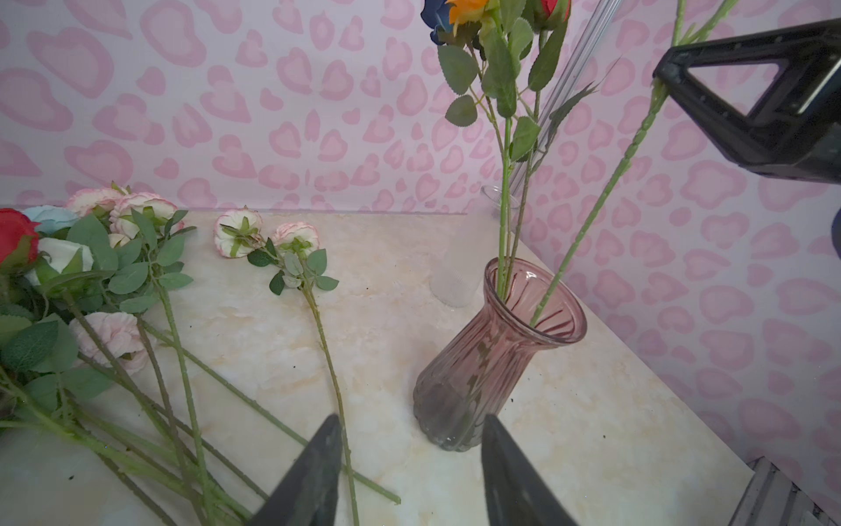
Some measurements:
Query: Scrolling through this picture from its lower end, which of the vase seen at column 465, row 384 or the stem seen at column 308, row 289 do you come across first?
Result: the vase
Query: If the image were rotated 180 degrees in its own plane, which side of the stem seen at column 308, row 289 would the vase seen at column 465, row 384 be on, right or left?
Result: left
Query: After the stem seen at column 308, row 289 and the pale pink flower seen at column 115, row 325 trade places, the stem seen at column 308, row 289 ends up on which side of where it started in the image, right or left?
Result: left
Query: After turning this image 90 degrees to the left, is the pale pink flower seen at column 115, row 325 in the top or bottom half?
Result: bottom
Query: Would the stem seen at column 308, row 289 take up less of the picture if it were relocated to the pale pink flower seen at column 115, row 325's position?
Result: no
